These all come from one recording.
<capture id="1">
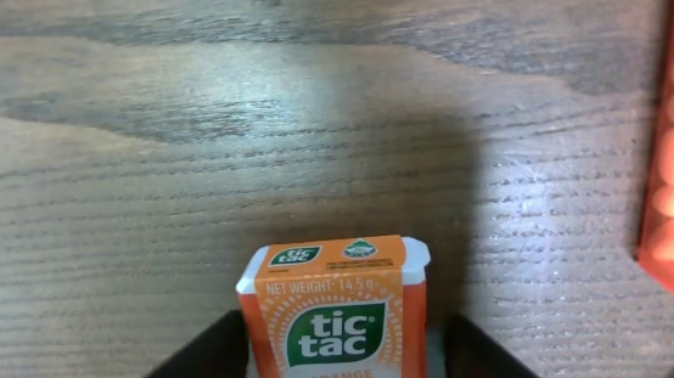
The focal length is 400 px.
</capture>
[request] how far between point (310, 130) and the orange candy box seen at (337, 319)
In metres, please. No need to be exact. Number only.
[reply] 0.04
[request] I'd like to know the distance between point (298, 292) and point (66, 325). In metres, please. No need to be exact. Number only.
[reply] 0.07
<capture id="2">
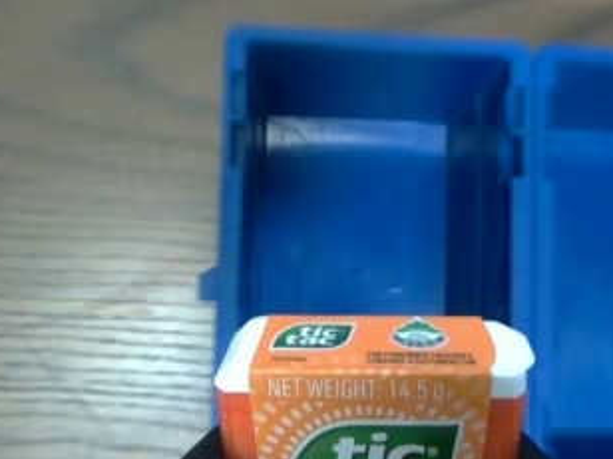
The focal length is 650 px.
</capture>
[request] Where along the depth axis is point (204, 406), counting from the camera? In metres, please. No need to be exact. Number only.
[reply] 0.28
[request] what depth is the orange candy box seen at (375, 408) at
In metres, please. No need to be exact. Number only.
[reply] 0.07
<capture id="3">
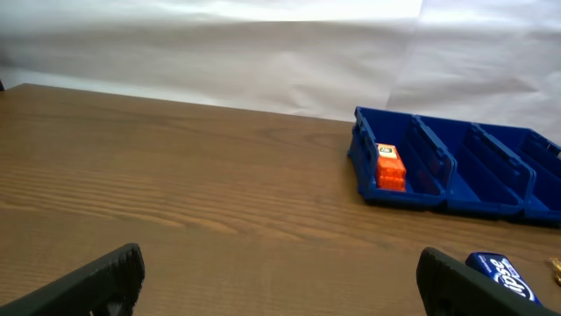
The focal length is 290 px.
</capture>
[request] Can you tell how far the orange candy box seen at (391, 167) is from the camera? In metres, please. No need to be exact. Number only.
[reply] 0.39
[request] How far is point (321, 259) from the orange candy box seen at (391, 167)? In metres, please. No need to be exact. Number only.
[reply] 0.17
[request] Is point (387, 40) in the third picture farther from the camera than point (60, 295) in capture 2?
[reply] Yes.
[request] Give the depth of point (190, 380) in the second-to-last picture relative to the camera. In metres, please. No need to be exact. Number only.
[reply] 0.28
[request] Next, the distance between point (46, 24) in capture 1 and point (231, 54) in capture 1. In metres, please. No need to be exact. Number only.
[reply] 0.04
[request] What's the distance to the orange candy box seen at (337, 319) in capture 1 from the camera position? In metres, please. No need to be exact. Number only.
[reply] 0.08
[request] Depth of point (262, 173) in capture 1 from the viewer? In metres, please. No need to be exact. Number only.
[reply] 0.09
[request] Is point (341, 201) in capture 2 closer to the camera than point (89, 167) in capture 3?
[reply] Yes.
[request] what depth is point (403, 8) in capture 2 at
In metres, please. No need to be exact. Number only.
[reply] 0.29
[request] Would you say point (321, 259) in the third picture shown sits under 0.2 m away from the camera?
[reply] No.
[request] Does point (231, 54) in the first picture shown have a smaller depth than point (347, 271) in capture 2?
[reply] Yes.
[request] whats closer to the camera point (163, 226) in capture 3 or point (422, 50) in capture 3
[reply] point (163, 226) in capture 3
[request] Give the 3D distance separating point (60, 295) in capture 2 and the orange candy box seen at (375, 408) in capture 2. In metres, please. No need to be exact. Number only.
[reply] 0.24
